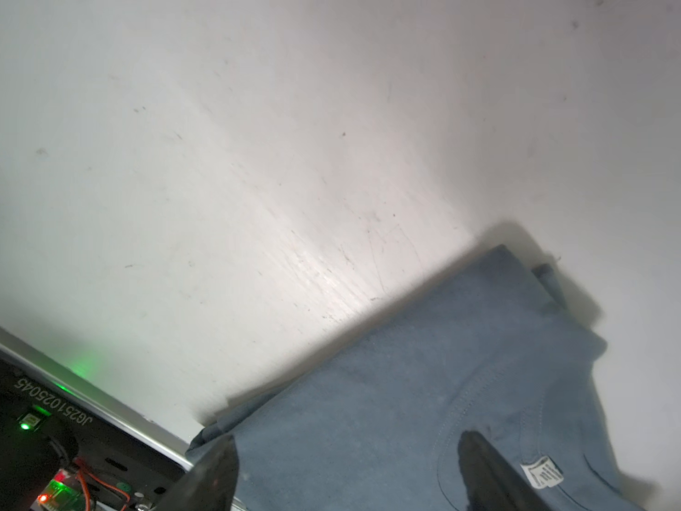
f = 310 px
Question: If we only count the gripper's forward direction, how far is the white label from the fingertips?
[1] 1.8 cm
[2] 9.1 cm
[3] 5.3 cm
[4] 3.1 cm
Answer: 3

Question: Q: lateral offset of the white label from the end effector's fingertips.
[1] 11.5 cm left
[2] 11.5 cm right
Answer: 2

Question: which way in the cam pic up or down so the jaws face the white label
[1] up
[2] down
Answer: 2

